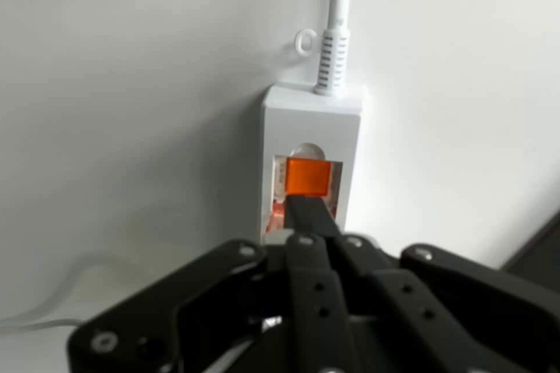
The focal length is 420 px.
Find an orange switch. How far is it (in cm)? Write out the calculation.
Pixel: (308, 171)
Opposite edges: (285, 175), (329, 179)
Size in pixels = sqrt((329 - 285)**2 + (179 - 175)**2) = 44 px
Actual size ~ 2.3 cm
Depth = focal length * actual size / size in pixels = 420 * 2.3 / 44 = 22.0 cm
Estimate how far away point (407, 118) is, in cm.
23.1
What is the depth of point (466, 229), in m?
0.253
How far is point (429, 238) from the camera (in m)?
0.261
